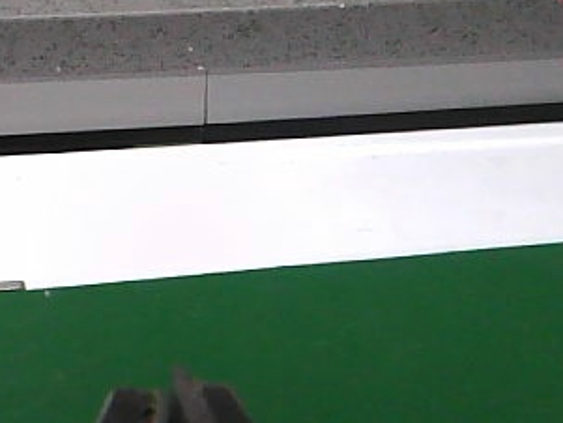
How do the spot at pixel (376,315) and the spot at pixel (339,165) compare, which is closer to the camera?

spot at pixel (376,315)

depth from camera for the spot at pixel (115,141)
[cm]

58.3

What depth would a depth sensor at the camera report for the spot at pixel (122,397) (cm)?

11.5

camera to the spot at pixel (72,19) distance pls
[cm]

51.3

the depth at the spot at pixel (447,154) (cm)?

59.9

